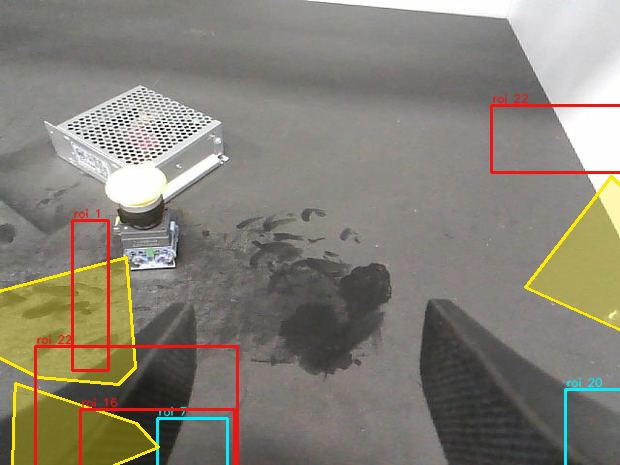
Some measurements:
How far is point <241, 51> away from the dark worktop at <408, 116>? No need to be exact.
249 millimeters
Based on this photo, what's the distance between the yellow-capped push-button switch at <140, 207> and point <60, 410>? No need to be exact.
263 millimeters
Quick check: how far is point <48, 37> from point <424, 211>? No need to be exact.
550 millimeters
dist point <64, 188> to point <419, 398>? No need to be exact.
342 millimeters
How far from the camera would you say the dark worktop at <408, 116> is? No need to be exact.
548 millimeters
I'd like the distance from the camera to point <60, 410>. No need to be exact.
72 millimeters
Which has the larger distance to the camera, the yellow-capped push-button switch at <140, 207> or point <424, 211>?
Point <424, 211>
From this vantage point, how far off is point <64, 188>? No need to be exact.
427 millimeters
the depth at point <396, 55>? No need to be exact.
665 millimeters
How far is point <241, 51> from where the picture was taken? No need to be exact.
644 millimeters
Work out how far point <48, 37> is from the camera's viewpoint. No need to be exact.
644 millimeters
